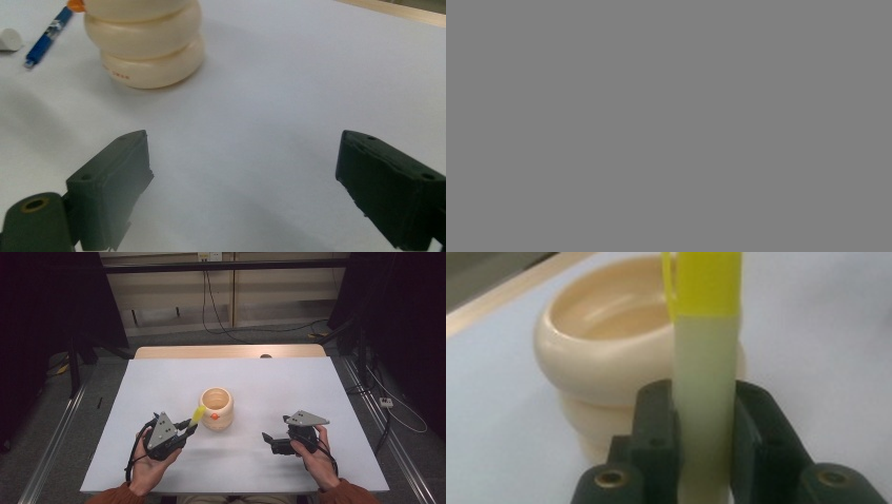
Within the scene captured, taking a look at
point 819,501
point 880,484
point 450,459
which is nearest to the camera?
point 819,501

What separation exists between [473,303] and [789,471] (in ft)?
1.679

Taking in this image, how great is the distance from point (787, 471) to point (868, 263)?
360 millimetres

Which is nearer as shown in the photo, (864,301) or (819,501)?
(819,501)

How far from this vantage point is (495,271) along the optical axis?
5.123ft

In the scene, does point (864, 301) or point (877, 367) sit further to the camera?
point (864, 301)

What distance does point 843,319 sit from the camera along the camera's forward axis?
318mm

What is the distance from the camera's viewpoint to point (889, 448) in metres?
0.223

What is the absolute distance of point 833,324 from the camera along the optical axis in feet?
1.034

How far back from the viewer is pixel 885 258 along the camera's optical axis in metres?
0.377

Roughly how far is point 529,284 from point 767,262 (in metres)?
0.291

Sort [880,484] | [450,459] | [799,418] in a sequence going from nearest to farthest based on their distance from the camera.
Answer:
[880,484] < [799,418] < [450,459]

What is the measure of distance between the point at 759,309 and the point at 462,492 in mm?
262

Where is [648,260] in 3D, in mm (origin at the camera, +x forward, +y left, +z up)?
(226, 12, 64)

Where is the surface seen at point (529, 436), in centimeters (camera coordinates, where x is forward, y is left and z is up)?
(27.5, 9.5, -4.0)

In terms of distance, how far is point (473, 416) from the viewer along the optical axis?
0.991 ft

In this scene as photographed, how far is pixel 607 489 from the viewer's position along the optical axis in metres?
0.068

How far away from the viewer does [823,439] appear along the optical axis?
235 millimetres

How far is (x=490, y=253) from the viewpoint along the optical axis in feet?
4.996

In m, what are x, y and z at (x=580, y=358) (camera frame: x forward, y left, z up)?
(0.170, 0.037, 0.008)

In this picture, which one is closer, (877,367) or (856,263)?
(877,367)

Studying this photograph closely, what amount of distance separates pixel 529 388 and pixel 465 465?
0.076 m

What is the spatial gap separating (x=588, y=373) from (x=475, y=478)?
14.0 centimetres
